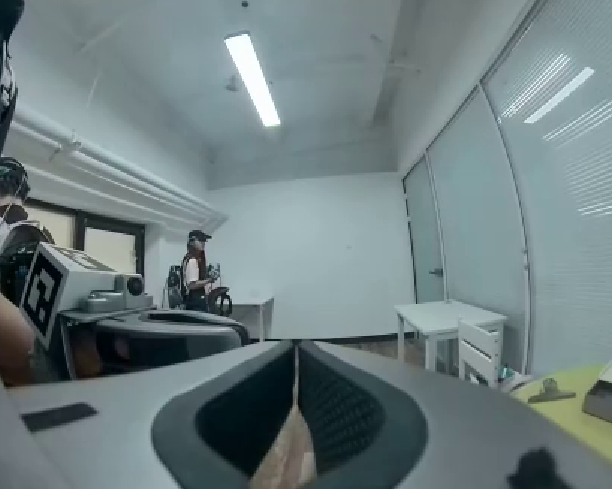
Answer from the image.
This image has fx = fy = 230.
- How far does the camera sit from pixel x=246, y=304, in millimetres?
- Approximately 2954 mm.
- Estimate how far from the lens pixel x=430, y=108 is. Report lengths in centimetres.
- About 208.4 cm from the camera.
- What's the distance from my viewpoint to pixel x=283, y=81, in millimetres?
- Somewhere near 2477 mm.
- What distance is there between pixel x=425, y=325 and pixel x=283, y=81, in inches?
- I get 120.5 in.
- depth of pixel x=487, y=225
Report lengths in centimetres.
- The depth is 154.5 cm.
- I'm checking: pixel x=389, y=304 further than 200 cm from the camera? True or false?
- true
